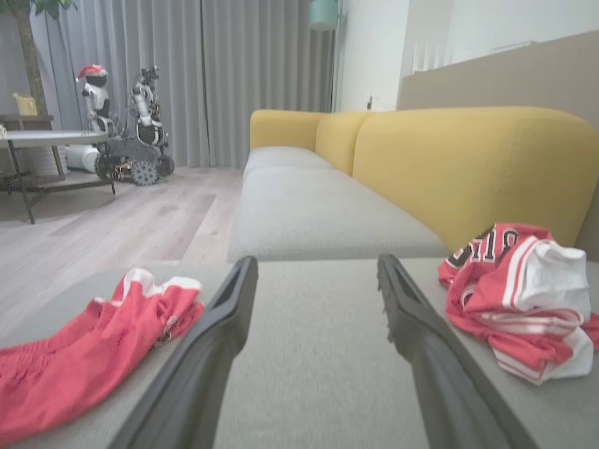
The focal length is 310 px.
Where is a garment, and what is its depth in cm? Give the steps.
Position in the image: (513, 276)
Endpoints: (497, 223), (545, 380)
Size in the image = sqrt((545 - 497)^2 + (380 - 223)^2) = 164 px
Real size ≈ 19.5 cm
Depth = focal length * real size / size in the image = 310 * 19.5 / 164 = 36.9 cm
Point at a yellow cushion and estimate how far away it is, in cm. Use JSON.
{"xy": [474, 167], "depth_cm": 76.7}
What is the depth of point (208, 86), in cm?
330.9
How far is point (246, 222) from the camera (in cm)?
83.8
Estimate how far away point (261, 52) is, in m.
3.28
